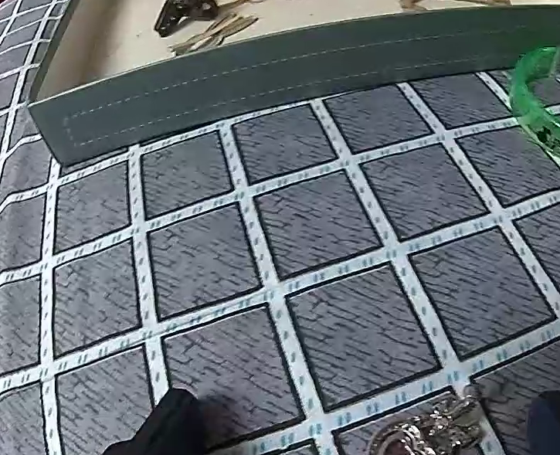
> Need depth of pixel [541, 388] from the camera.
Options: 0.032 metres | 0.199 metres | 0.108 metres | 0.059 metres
0.108 metres
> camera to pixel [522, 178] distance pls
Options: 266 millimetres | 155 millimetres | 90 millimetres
155 millimetres
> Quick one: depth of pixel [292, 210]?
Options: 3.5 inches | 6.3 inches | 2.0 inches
6.3 inches
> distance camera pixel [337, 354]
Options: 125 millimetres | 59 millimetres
125 millimetres
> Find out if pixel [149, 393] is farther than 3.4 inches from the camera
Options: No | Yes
Yes
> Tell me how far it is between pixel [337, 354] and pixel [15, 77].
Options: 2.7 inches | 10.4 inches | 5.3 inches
10.4 inches
